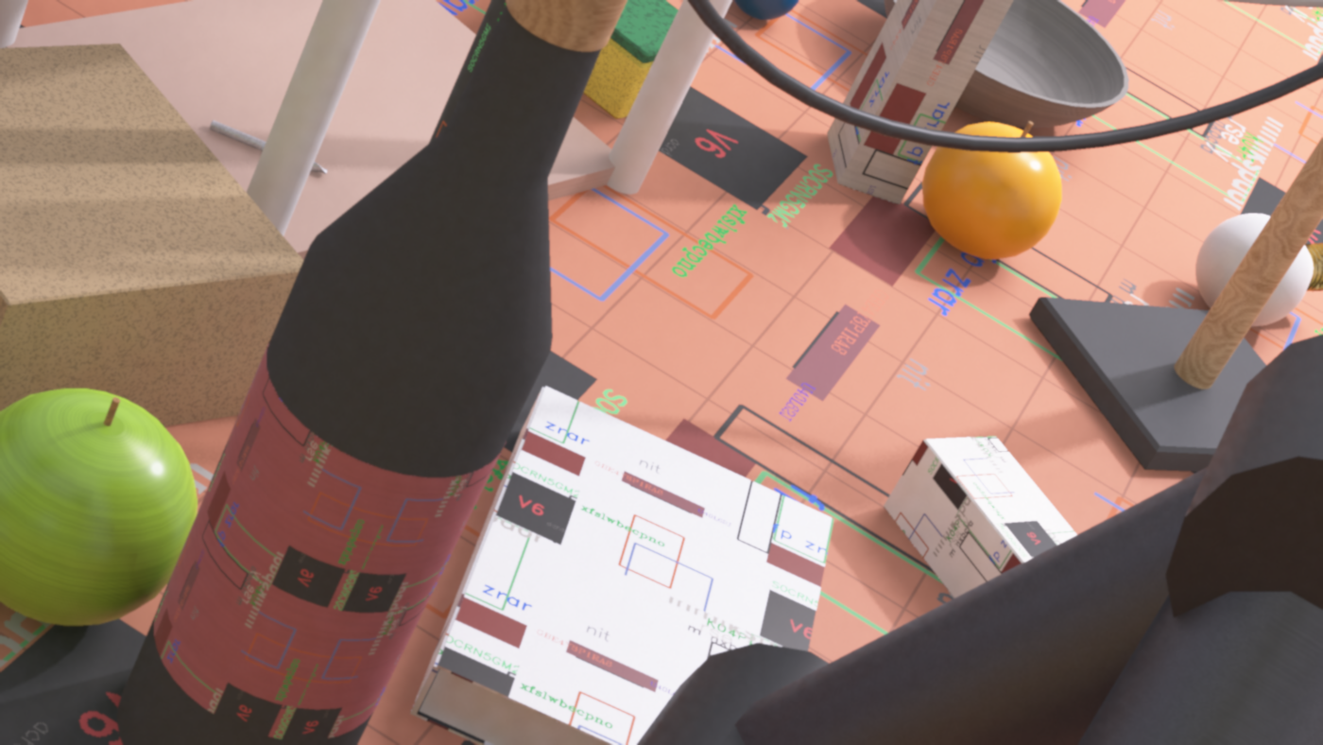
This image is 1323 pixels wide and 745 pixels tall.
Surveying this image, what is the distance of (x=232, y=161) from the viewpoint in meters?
1.144

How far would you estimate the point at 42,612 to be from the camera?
87.3 centimetres

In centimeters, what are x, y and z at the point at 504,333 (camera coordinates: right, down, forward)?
(-4.4, -1.1, 77.1)

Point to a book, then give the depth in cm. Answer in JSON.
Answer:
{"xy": [613, 583], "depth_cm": 99.9}

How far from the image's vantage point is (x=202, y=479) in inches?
38.95

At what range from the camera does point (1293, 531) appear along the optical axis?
0.666 meters

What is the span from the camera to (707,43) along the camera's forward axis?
4.062 ft

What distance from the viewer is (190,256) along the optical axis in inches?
38.14

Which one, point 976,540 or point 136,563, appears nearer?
point 136,563

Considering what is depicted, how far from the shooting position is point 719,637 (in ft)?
3.280

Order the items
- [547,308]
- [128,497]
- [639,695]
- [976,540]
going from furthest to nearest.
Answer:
[976,540]
[639,695]
[128,497]
[547,308]

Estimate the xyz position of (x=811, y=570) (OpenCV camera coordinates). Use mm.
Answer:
(58, 76, 1057)

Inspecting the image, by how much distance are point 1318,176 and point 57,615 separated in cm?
65.2

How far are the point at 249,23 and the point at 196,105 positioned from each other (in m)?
0.086

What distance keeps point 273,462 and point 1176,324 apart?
688 millimetres

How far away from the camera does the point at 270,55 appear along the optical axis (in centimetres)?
122.5

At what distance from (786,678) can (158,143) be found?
1.142ft

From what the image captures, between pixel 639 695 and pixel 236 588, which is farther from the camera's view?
pixel 639 695
